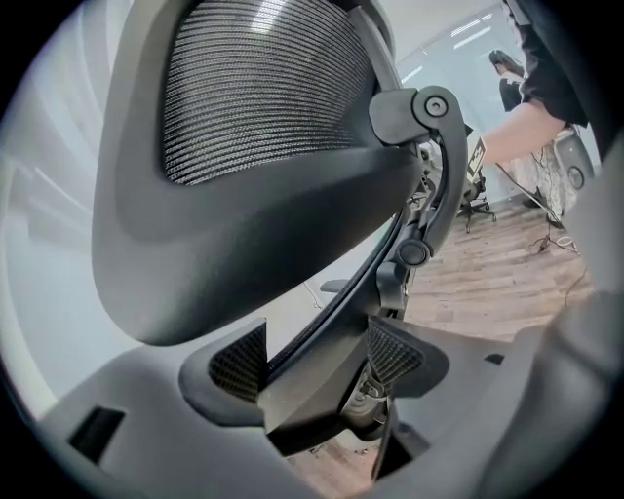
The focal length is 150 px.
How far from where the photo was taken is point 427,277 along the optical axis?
1.272 meters

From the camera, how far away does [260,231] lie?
0.227 ft

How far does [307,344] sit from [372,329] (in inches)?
1.90

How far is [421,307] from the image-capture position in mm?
1028

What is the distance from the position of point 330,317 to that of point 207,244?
3.37 inches

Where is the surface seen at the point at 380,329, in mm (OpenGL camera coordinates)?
(45, -55, -86)

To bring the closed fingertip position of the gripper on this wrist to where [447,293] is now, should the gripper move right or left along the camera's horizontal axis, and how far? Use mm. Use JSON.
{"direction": "right", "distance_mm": 1132}

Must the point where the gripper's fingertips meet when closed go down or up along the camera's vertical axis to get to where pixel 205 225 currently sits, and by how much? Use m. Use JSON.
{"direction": "up", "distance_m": 0.064}

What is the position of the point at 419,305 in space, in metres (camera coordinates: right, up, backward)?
(0.901, -0.490, -1.054)

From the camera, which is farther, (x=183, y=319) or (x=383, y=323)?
(x=383, y=323)

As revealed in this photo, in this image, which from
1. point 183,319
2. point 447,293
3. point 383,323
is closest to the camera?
point 183,319

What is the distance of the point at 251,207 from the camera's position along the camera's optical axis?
0.067 metres

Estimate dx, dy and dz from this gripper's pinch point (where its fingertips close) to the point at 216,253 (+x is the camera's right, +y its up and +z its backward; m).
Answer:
(-0.052, 0.051, 0.050)

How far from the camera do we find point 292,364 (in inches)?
3.04

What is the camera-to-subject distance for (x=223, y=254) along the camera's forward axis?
61 mm

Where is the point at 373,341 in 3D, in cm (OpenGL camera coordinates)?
(4.4, -6.9, -9.4)

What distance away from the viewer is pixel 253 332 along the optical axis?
0.083 meters

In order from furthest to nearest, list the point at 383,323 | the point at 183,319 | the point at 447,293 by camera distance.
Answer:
the point at 447,293 > the point at 383,323 > the point at 183,319

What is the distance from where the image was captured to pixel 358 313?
0.104 m

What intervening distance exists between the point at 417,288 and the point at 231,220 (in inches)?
63.26

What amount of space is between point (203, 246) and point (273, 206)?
0.038 m

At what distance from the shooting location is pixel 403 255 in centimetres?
11.8

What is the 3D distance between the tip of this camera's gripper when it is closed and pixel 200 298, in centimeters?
8.6

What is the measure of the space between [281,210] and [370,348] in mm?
117

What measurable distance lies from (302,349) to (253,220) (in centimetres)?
8.1

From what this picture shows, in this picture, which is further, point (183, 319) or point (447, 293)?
point (447, 293)
